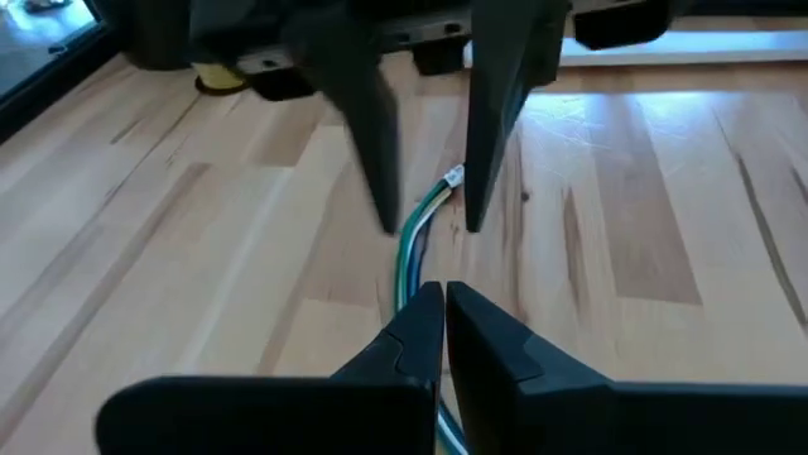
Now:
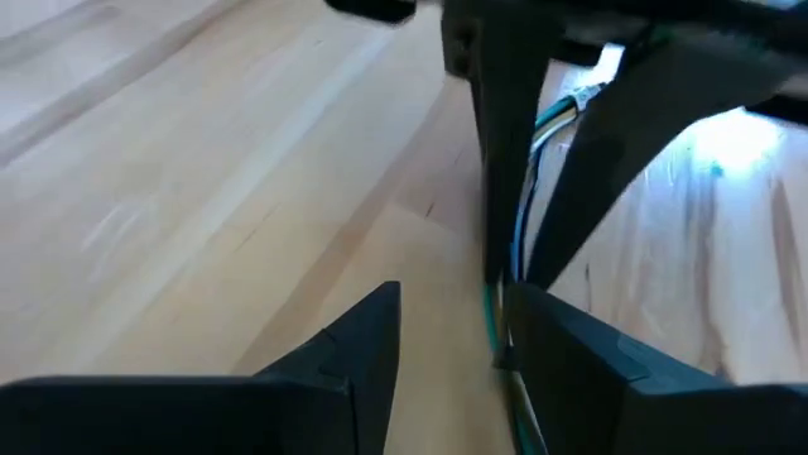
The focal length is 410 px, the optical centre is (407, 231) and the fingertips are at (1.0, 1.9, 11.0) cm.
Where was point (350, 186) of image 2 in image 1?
[276, 296]
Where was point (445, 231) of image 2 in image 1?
[346, 306]
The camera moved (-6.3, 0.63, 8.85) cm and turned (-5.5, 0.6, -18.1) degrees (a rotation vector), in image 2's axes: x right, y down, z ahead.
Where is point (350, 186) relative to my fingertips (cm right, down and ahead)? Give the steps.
In image 1: (276, 296)
Lens distortion: small
With the camera's turn undone = (276, 296) rotated by (5.5, -0.6, 18.1) degrees = (265, 213)
Shift in x = 265 − 350 = -85 px
Pixels from centre = 265 − 407 = -142 px
Depth = (focal length × move right − pixels from centre × move ahead) ÷ shift = (410 × (-6.3) − (-142) × 8.85) ÷ (-85) = (-2583 − (-1256.7)) ÷ (-85) = -1326.3 ÷ (-85) = 15.6 cm
Right of the camera = (x − centre x) × depth ÷ focal length = (350 − 407) × 15.6 ÷ 410 = -2.2 cm
Down from the camera = (y − centre y) × depth ÷ focal length = (186 − 231) × 15.6 ÷ 410 = -1.7 cm
Offset = (right, down, depth) − fingertips = (-2.2, -1.7, 15.6) − (1.0, 1.9, 11.0) = (-3.2, -3.6, 4.6) cm
Between the fingers? no
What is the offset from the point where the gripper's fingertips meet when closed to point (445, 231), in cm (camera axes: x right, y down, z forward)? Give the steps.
In image 1: (346, 306)
Lens distortion: small
With the camera's turn undone = (346, 306) rotated by (5.5, -0.6, 18.1) degrees = (328, 244)
Shift in x = 328 − 445 = -117 px
Pixels from centre = 328 − 407 = -79 px
Depth = (focal length × move right − pixels from centre × move ahead) ÷ shift = (410 × (-6.3) − (-79) × 8.85) ÷ (-117) = (-2583 − (-699.15)) ÷ (-117) = -1883.85 ÷ (-117) = 16.1 cm
Right of the camera = (x − centre x) × depth ÷ focal length = (445 − 407) × 16.1 ÷ 410 = 1.5 cm
Down from the camera = (y − centre y) × depth ÷ focal length = (231 − 231) × 16.1 ÷ 410 = 0.0 cm
Offset = (right, down, depth) − fingertips = (1.5, 0.0, 16.1) − (1.0, 1.9, 11.0) = (0.5, -1.9, 5.1) cm
Between the fingers? no
